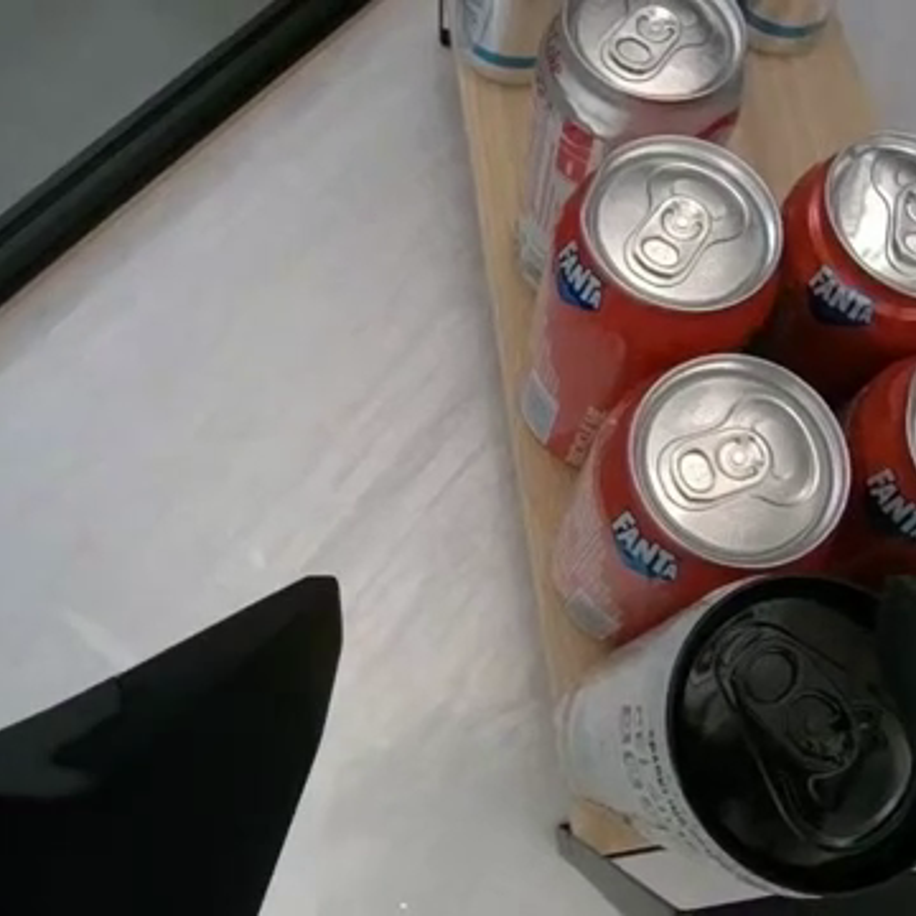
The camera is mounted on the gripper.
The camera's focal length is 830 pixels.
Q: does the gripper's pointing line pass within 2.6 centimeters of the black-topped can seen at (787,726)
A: No
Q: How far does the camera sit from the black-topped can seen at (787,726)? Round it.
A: Roughly 14 centimeters
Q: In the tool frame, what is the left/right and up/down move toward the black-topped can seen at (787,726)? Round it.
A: 4 centimeters right, then 4 centimeters down
